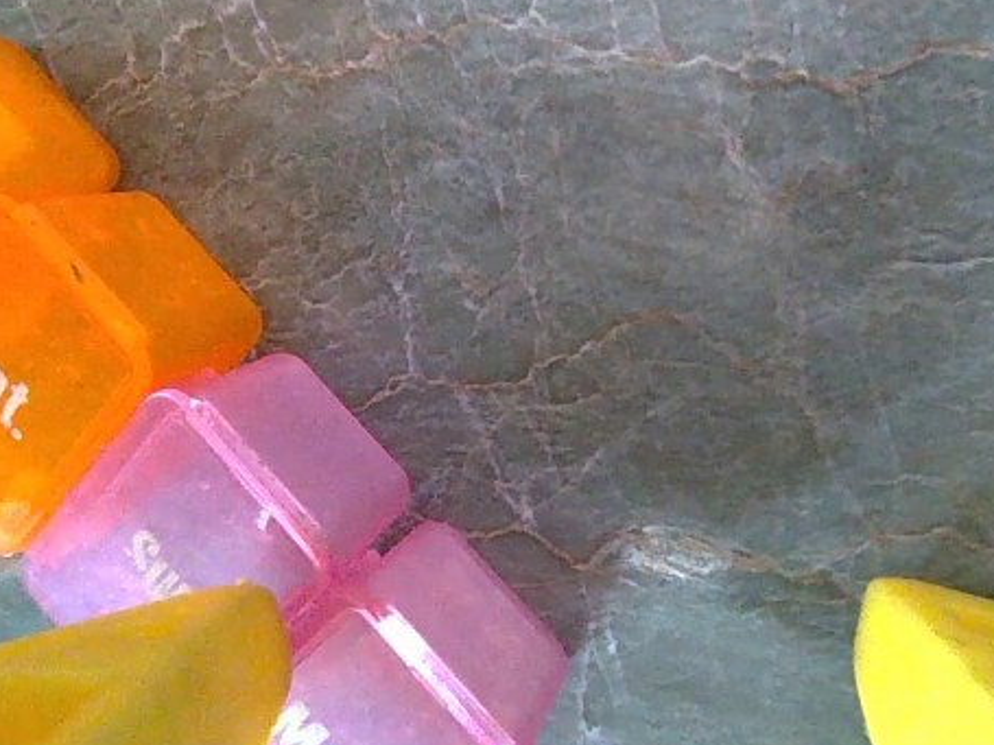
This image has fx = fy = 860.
fingertips → the pink boxes at [217, 516]: 40 mm
the orange box at [42, 361] alignment move from the gripper axis: Left: 59 mm, up: 25 mm
forward reach from fingertips to the orange box at [42, 361]: 14 mm
